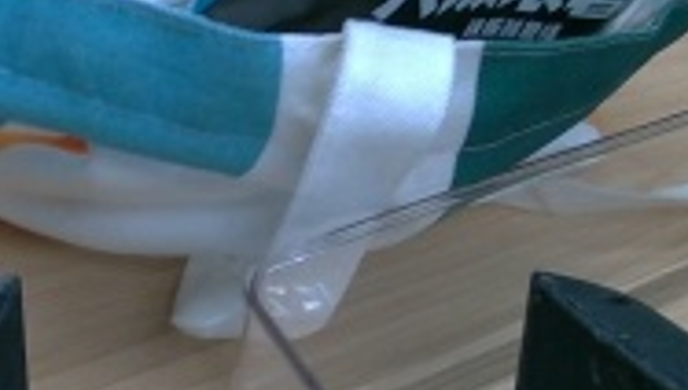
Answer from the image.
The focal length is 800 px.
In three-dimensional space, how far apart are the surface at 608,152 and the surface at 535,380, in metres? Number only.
0.135
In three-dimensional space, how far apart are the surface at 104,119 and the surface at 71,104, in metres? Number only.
0.008
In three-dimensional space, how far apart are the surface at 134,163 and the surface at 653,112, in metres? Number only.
0.284
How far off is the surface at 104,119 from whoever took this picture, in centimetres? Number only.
17.1
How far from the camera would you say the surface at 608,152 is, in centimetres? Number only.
22.6
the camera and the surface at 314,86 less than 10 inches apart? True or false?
true
